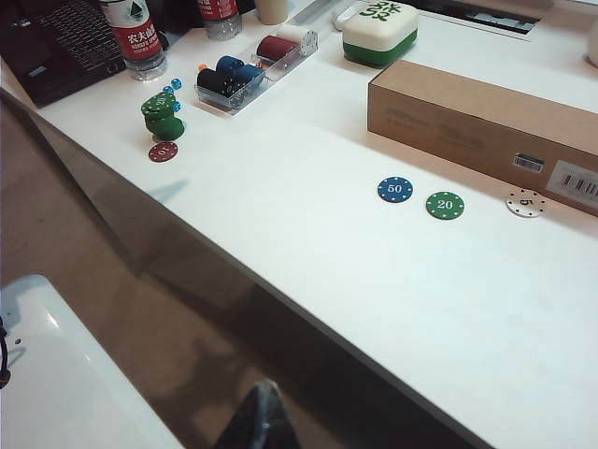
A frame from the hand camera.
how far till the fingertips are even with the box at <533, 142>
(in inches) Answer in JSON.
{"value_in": 13.3}

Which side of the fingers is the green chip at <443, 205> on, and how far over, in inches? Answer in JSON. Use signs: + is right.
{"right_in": 5.9}

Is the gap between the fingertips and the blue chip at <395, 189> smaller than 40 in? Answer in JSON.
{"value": true}

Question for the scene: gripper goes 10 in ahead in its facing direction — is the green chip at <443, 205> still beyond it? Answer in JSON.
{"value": true}

